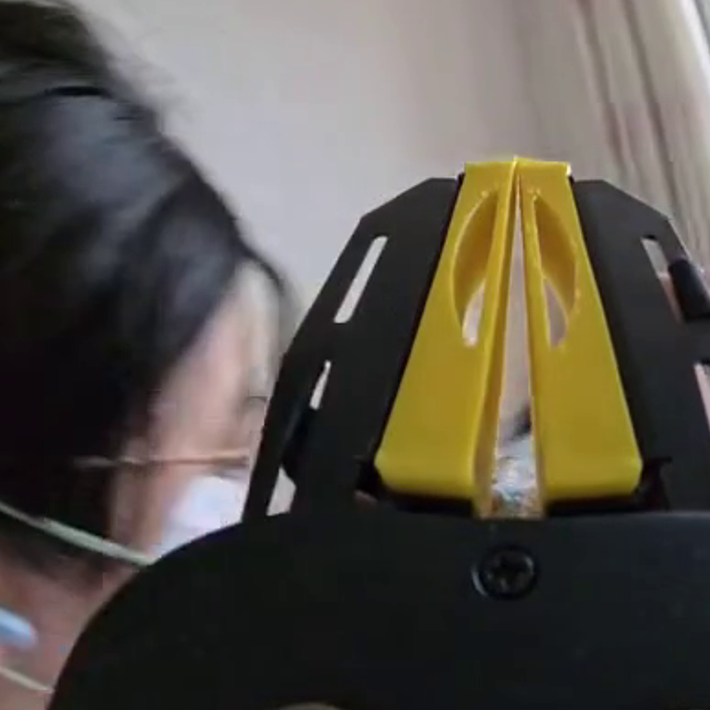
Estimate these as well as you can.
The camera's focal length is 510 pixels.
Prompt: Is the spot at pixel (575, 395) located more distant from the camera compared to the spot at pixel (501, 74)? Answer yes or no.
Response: no

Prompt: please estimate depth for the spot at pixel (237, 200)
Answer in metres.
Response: around 1.7m

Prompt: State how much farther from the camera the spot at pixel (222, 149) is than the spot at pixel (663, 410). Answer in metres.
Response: around 1.6m

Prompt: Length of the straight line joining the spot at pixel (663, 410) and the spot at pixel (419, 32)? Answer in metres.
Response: around 2.4m

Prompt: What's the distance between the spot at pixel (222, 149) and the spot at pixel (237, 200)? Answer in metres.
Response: around 0.2m

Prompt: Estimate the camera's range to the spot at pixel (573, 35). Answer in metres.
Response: around 2.2m

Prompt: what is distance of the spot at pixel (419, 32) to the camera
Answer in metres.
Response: around 2.0m

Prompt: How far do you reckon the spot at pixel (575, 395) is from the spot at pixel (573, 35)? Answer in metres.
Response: around 2.9m

